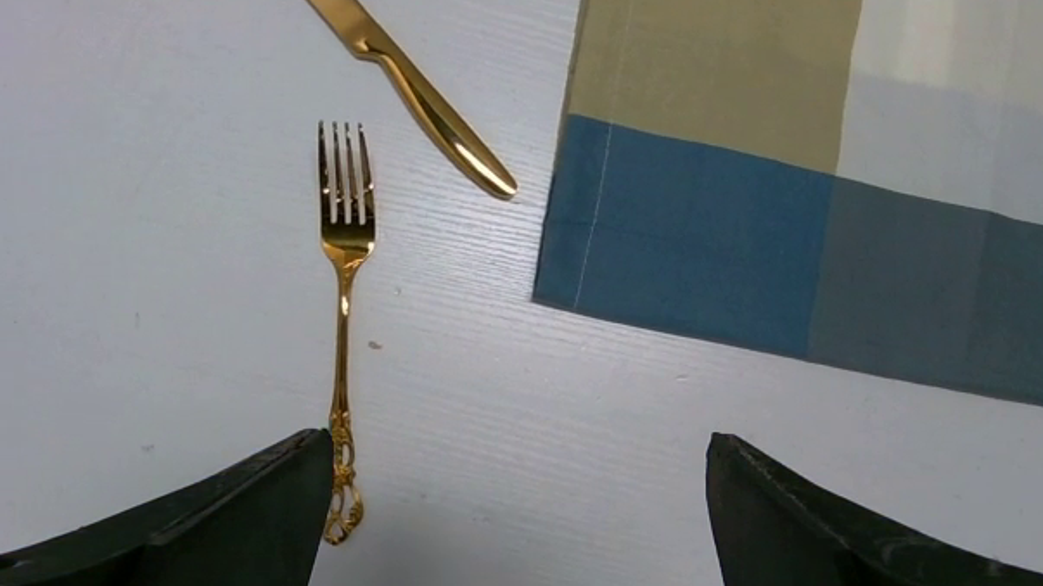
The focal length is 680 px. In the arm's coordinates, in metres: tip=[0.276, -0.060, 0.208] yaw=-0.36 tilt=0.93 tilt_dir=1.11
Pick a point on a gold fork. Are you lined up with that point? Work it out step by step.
Gold fork: pixel (345, 296)
Where the gripper would land if it went straight down: (480, 418)
Offset right in the image ≈ -0.068 m
Offset up in the image ≈ 0.061 m
Image right, in the arm's axes = (cos(yaw), sin(yaw)) = (cos(-0.36), sin(-0.36)) = (0.936, -0.352)
Image up, in the arm's axes = (-sin(yaw), cos(yaw)) = (0.352, 0.936)
Move = offset right × image right + offset up × image up = -0.068 × (0.936, -0.352) + 0.061 × (0.352, 0.936) = (-0.042, 0.081) m
Target = tip + move = (0.276, -0.060) + (-0.042, 0.081) = (0.234, 0.021) m
Length of the move = √((-0.042)² + 0.081²) = 0.091 m
Lined up (within 0.02 m)? 0.091 ≥ 0.02, so no
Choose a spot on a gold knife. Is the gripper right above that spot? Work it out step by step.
Gold knife: pixel (405, 82)
Where the gripper would land if it went straight down: (480, 418)
Offset right in the image ≈ -0.040 m
Offset up in the image ≈ 0.168 m
Image right, in the arm's axes = (cos(yaw), sin(yaw)) = (cos(-0.36), sin(-0.36)) = (0.936, -0.352)
Image up, in the arm's axes = (-sin(yaw), cos(yaw)) = (0.352, 0.936)
Move = offset right × image right + offset up × image up = -0.040 × (0.936, -0.352) + 0.168 × (0.352, 0.936) = (0.022, 0.171) m
Target = tip + move = (0.276, -0.060) + (0.022, 0.171) = (0.298, 0.111) m
Length of the move = √(0.022² + 0.171²) = 0.172 m
Lined up (within 0.02 m)? 0.172 ≥ 0.02, so no
